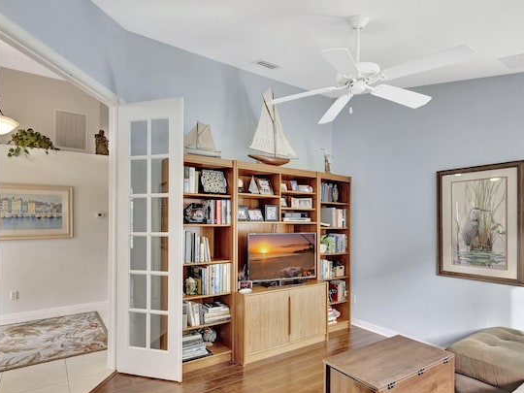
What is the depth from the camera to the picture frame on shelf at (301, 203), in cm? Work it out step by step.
Edges: (290, 203), (312, 203)
Real span parallel to the image plane ≈ 24.9 cm
Span in pixels = 312 − 290 = 22 px
Focal length ≈ 320 px
Depth = focal length × real span ÷ span in pixels = 320 × 24.9 ÷ 22 = 362.2 cm
